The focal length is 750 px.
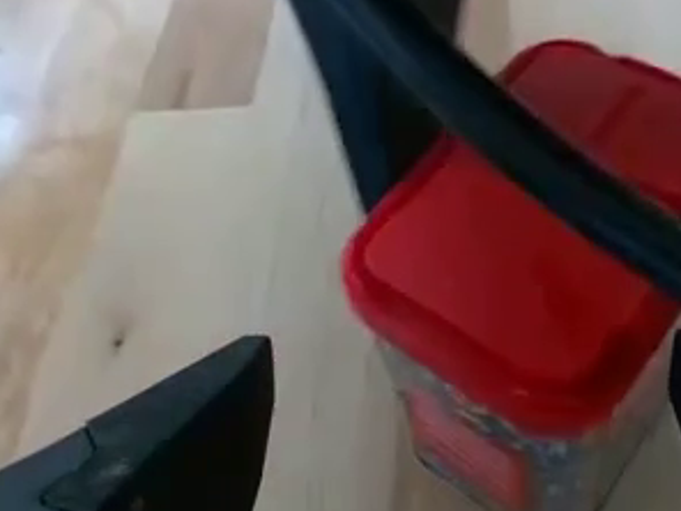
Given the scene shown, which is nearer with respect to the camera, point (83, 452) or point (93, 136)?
point (83, 452)

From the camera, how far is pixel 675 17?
239 millimetres

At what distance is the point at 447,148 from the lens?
0.392 feet

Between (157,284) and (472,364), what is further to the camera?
(157,284)

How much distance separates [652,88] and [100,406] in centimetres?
16.1

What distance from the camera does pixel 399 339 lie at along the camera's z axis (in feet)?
0.361

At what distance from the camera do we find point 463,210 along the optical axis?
113 mm

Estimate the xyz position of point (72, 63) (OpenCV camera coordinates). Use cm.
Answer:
(-10.3, -7.4, 29.3)

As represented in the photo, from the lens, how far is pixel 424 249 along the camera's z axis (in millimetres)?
112

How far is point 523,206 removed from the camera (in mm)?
111

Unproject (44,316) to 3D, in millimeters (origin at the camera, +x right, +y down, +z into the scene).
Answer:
(-87, 18, 228)

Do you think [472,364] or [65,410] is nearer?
[472,364]

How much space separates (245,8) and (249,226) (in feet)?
0.347

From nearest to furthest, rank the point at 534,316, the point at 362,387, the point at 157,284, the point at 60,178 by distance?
the point at 534,316
the point at 362,387
the point at 157,284
the point at 60,178

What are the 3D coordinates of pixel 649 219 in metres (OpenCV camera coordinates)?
(0.028, -0.003, 0.064)

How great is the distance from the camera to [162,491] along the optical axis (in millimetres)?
71

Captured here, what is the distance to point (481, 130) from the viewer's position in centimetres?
6.8

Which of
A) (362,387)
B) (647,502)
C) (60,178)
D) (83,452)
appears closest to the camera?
(83,452)

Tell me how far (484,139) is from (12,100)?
263 mm

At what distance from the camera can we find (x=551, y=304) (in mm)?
102

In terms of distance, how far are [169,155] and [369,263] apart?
0.157m

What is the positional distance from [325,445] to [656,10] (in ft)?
0.590
